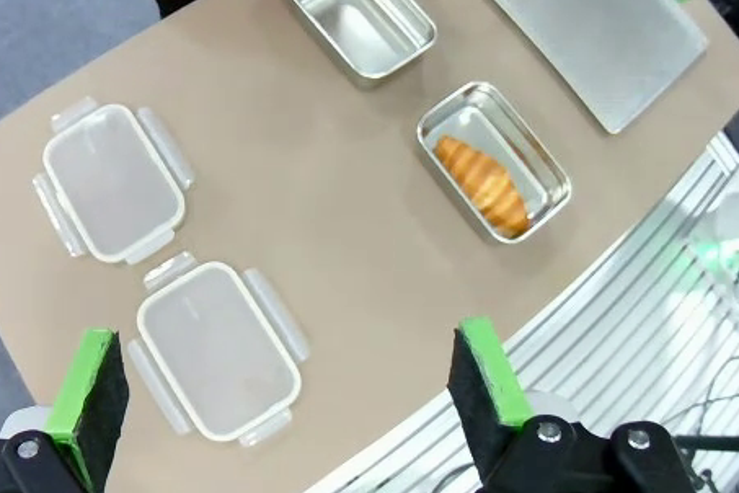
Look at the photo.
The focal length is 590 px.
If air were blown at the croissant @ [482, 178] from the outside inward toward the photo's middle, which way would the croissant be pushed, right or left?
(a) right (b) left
b
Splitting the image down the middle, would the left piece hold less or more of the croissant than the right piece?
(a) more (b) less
b
